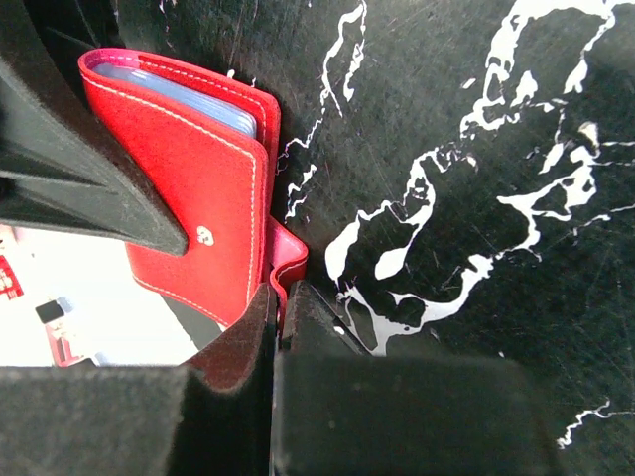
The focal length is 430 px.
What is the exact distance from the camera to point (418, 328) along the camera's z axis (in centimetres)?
12.3

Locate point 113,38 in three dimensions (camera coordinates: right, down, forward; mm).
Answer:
(-77, -75, 159)

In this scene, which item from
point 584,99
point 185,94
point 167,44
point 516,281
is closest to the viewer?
point 584,99

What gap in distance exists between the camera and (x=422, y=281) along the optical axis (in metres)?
0.116

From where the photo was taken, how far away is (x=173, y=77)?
0.463ft

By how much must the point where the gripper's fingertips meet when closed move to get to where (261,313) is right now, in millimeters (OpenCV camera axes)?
(-3, 0, -39)

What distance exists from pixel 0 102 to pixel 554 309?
0.563 ft

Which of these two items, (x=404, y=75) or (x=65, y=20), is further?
(x=65, y=20)

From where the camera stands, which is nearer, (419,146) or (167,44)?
(419,146)

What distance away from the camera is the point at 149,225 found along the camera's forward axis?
165mm

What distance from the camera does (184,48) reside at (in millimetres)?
156

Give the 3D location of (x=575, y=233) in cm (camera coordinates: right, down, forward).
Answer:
(5.1, -0.1, 8.5)

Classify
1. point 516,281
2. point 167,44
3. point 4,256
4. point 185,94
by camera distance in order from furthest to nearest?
point 4,256, point 167,44, point 185,94, point 516,281

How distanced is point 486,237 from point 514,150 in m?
0.021

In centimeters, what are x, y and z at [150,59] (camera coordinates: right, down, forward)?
(-5.6, -5.9, 14.1)

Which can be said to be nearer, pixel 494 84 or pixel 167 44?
pixel 494 84

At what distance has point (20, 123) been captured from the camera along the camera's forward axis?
0.142 meters

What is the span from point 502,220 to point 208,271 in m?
0.115

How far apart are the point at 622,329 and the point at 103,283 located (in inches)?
14.87

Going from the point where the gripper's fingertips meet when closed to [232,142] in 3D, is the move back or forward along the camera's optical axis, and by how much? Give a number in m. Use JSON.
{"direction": "back", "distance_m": 0.023}

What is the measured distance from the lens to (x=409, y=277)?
0.119 m

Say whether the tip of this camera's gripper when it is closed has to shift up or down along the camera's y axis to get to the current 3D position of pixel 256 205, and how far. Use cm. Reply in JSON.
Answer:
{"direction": "up", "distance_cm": 2.9}

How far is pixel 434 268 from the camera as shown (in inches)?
4.42

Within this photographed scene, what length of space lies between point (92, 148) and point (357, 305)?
0.103 m

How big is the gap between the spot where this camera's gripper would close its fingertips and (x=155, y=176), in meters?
0.062

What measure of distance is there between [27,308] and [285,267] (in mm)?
624

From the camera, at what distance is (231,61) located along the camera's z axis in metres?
0.139
